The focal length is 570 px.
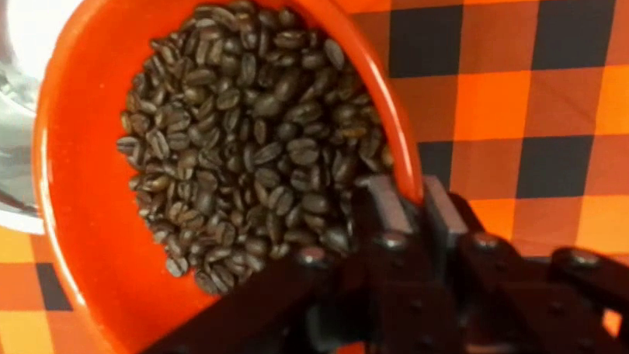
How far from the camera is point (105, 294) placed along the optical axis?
0.230 metres

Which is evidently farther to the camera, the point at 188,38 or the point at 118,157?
the point at 118,157

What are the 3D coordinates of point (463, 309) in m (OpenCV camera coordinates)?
(0.034, 0.030, 0.131)

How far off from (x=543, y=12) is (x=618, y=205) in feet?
0.441

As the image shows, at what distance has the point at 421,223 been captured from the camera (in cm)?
15.6

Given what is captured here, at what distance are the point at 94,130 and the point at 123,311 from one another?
7.5 centimetres

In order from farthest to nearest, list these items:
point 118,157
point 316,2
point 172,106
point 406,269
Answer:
point 118,157 > point 172,106 > point 316,2 > point 406,269

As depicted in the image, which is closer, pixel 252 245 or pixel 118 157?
pixel 252 245

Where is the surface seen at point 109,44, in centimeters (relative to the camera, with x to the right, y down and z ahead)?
(-7.7, -5.0, 21.0)

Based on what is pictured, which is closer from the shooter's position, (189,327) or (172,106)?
(189,327)

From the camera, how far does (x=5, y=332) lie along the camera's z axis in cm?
44.2

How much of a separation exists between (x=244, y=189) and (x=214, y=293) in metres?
0.049

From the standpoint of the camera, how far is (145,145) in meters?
0.236

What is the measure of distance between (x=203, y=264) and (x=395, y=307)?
14.5 cm

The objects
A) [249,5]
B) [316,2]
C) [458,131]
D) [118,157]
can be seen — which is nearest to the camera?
[316,2]

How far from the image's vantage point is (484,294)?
11.7 cm

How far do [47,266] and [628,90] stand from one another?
1.328ft

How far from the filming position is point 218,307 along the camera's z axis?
0.105 metres

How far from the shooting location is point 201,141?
0.221 metres

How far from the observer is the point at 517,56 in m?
0.336

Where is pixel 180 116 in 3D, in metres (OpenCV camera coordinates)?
(-0.053, -0.024, 0.221)

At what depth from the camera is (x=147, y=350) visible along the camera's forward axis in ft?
0.308

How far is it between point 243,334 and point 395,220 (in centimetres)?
5.9
